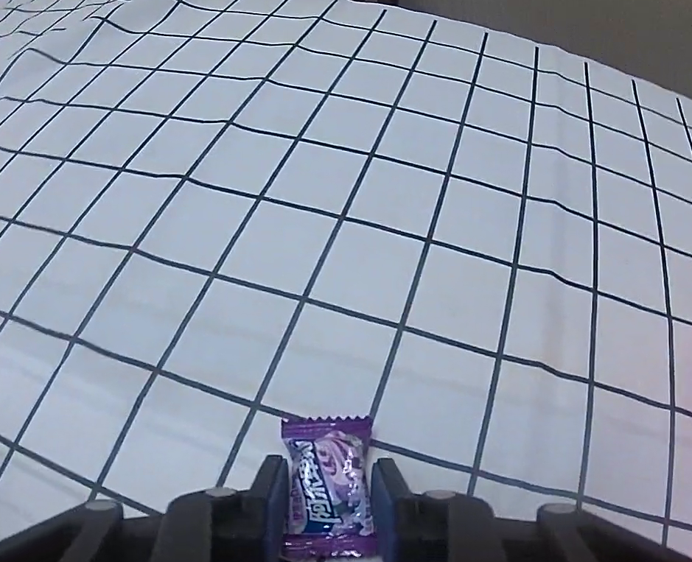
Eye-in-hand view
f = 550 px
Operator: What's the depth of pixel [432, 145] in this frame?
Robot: 27.5 centimeters
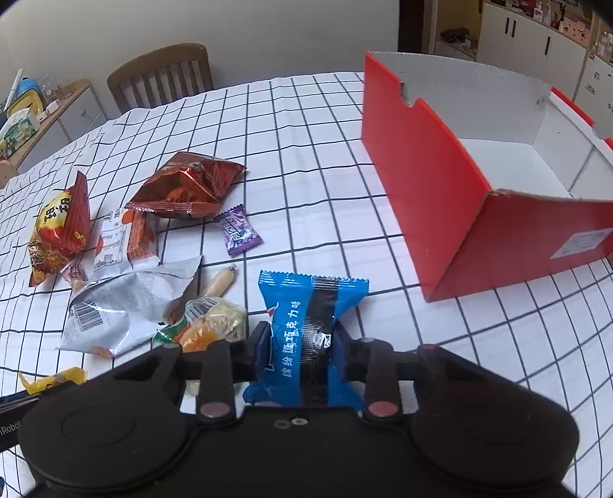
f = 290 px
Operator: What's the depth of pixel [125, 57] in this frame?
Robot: 72.0 centimeters
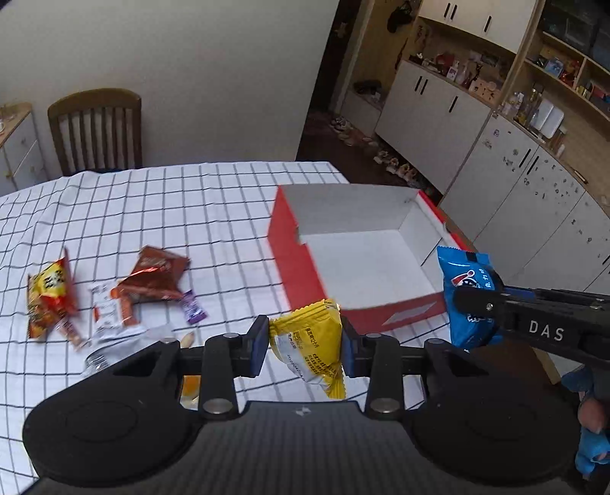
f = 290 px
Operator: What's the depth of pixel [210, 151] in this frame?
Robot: 122.3 centimeters
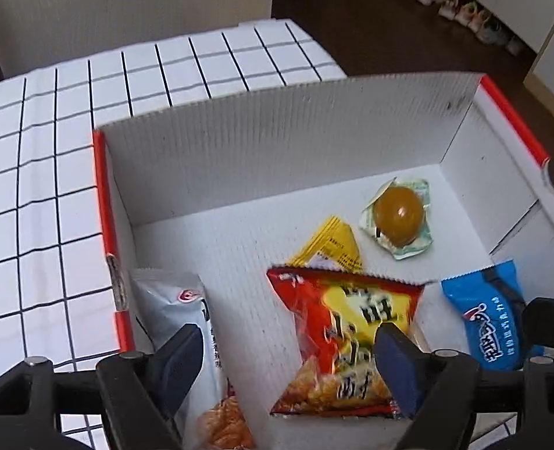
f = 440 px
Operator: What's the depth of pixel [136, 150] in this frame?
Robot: 25.4 centimeters
